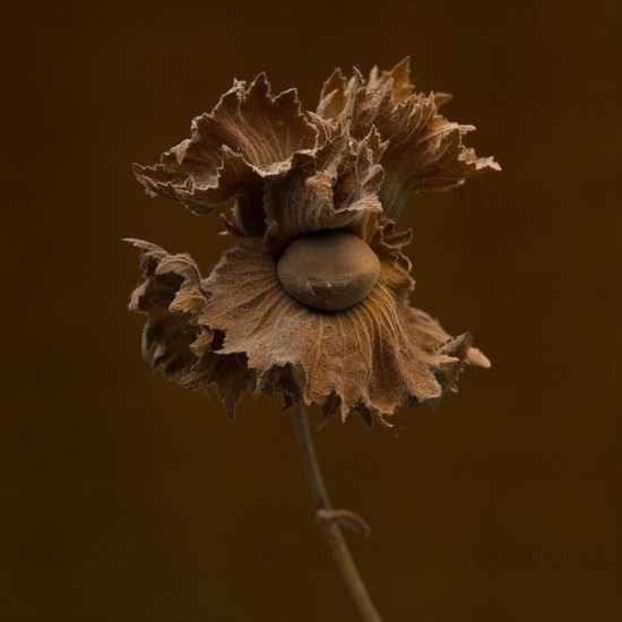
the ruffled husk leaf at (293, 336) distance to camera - 0.240m.
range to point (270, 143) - 0.249m.
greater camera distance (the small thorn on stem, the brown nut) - The small thorn on stem.
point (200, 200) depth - 0.243m.
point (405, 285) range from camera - 0.254m.
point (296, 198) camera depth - 0.242m.
